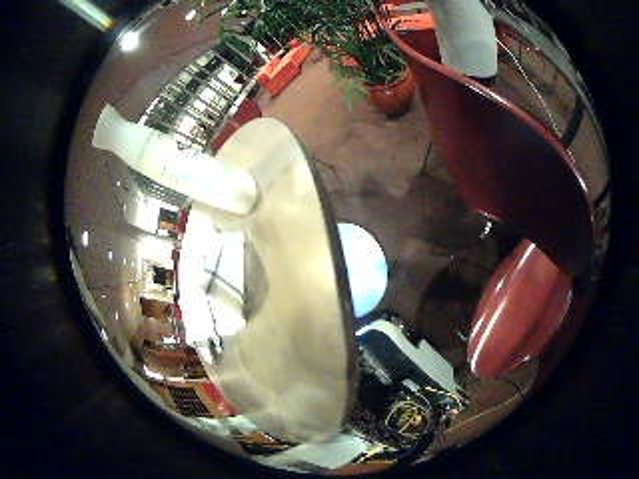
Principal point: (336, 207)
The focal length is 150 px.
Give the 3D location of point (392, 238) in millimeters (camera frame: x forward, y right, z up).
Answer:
(855, 330, -244)

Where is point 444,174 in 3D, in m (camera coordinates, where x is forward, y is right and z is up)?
(0.788, 0.649, 0.140)

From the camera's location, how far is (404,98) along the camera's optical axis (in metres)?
0.886

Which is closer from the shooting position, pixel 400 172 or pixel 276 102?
pixel 400 172

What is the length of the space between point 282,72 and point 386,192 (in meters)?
4.151

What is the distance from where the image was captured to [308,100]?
2.085 metres

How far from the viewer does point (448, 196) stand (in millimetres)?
744

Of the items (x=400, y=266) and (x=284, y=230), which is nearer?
(x=284, y=230)

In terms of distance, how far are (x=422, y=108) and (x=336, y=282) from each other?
1.354m

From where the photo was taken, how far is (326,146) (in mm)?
1449

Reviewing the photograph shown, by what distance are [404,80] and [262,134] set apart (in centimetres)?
99.9

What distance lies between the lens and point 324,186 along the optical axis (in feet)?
0.476

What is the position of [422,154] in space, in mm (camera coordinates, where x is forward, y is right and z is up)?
(902, 567, 287)

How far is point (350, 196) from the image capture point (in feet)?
3.645

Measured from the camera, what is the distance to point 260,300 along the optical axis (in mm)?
127

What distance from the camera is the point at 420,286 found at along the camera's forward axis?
680 mm

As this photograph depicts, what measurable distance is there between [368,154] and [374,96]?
432mm

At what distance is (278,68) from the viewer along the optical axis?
2976 millimetres

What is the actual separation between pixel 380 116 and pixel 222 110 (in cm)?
520.5

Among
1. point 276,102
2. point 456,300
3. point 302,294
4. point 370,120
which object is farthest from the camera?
point 276,102

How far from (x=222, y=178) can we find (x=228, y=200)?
0.089 ft

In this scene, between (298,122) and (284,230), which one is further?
(298,122)

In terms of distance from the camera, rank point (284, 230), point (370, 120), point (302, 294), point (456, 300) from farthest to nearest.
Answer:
1. point (370, 120)
2. point (456, 300)
3. point (284, 230)
4. point (302, 294)
